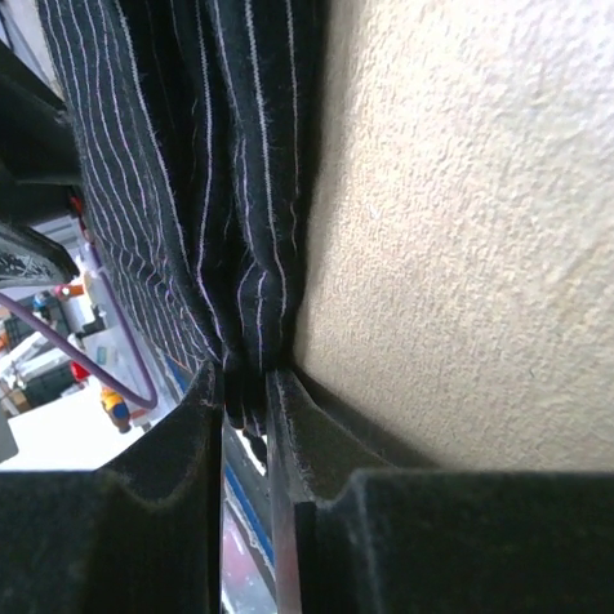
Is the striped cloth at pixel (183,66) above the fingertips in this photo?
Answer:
Yes.
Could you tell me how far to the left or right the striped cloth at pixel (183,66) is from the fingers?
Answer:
The side-to-side move that centers the gripper on the striped cloth is 0.012 meters left.
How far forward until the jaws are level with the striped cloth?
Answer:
Along the tool axis, the striped cloth sits beyond the tool tip by 0.017 meters.
